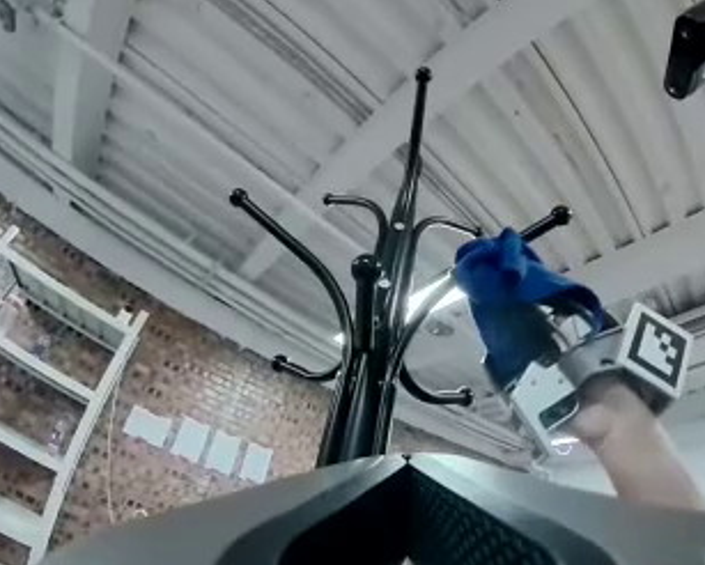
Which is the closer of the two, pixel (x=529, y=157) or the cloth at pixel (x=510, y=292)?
the cloth at pixel (x=510, y=292)
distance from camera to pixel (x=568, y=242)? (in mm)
about 2026mm
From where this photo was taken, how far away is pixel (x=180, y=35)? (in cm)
about 162.4cm
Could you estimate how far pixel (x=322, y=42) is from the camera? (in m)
about 1.522m
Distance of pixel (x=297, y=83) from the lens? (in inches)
about 68.0in
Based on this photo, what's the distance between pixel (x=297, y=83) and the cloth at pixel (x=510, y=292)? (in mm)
about 1858mm
